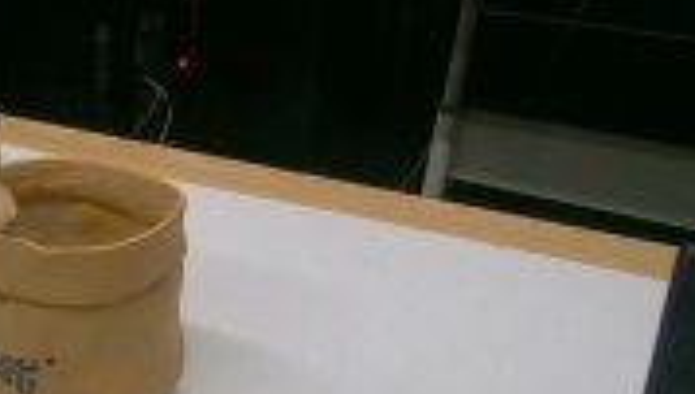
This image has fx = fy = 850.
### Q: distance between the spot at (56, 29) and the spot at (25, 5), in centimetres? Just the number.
9.2

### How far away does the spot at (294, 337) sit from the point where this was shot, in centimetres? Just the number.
34.6

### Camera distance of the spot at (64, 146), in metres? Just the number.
0.545

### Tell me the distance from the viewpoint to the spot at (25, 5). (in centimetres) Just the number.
147.0

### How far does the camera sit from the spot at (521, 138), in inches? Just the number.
69.5

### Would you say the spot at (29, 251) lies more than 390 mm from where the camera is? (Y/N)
N

